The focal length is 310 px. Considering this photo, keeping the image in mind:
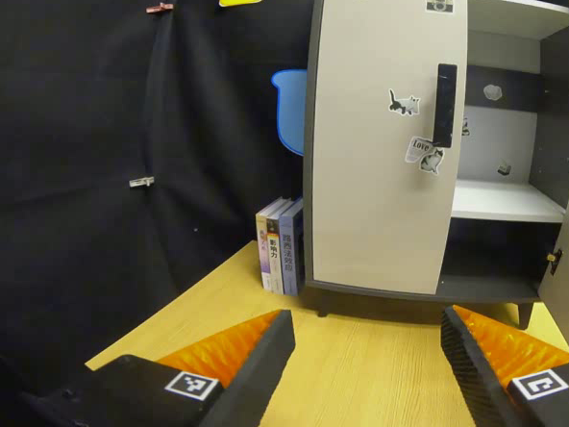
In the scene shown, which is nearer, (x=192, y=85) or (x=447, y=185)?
(x=447, y=185)

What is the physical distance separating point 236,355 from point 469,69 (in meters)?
0.83

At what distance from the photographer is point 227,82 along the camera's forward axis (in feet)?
3.08

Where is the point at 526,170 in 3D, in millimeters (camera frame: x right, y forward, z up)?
(638, 627, 112)

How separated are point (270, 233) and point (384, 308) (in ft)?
1.18

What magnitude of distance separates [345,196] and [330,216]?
0.06 meters

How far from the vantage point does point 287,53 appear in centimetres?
83.7

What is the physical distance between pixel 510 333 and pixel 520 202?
1.888 feet

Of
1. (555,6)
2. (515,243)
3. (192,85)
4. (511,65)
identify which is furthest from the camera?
(192,85)

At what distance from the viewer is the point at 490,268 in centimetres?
61.2

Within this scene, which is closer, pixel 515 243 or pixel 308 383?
pixel 308 383

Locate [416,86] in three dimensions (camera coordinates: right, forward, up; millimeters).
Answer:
(203, 414, 229)

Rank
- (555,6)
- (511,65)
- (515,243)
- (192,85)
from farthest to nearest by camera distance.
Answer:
(192,85) > (515,243) > (511,65) > (555,6)

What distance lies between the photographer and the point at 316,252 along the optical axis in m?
0.62

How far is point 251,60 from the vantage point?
2.898 ft

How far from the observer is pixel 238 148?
3.348 feet

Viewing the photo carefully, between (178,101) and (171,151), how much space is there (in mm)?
204

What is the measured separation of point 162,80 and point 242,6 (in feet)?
1.31

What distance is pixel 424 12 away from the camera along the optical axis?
0.36 m

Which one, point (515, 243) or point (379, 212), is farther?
point (515, 243)

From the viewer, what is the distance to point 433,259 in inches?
20.79

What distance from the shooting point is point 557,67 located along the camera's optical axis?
39.3 centimetres

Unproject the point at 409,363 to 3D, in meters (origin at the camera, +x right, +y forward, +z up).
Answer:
(0.229, 0.535, -0.366)
